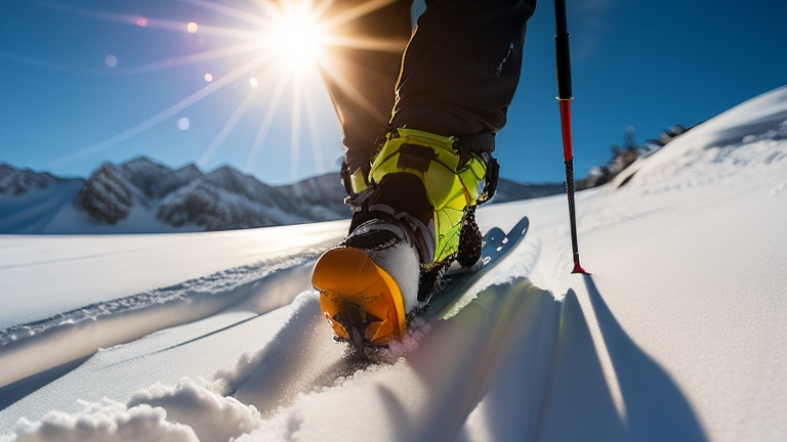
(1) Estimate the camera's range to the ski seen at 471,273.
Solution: 0.950 m
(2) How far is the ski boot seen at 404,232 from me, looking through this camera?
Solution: 0.583 m
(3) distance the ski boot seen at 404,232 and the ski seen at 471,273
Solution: 0.407 m
